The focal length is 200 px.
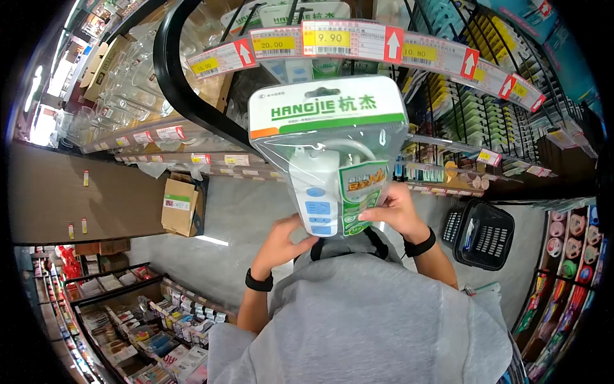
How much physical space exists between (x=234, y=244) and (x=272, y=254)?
1.263m

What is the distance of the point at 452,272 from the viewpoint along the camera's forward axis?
11.78 inches

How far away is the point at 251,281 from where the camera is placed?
34.2 centimetres

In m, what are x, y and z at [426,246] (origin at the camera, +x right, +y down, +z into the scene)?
(0.201, 0.101, 0.291)

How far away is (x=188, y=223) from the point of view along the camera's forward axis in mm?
1312

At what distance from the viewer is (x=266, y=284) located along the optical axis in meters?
0.347

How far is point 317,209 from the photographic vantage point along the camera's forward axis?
252 millimetres

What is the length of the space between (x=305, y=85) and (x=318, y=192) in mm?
115

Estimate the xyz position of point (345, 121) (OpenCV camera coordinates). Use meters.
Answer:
(0.029, -0.057, 0.159)

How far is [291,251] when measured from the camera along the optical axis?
12.87 inches

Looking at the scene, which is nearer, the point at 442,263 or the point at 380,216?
the point at 380,216

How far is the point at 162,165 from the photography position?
85.3 cm

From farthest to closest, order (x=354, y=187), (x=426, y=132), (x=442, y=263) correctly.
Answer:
(x=426, y=132)
(x=442, y=263)
(x=354, y=187)

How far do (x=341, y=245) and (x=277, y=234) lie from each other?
0.730 feet

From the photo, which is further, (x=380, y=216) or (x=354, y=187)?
(x=380, y=216)

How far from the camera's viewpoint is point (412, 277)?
24.6 centimetres

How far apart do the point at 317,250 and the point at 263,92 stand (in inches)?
15.02

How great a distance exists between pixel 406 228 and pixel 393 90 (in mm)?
194

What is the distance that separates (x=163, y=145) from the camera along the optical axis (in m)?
0.576

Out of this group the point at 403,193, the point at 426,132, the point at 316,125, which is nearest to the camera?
the point at 316,125

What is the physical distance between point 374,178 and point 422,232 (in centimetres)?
17.7

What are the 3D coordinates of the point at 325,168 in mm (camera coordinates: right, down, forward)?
(14, -19, 192)
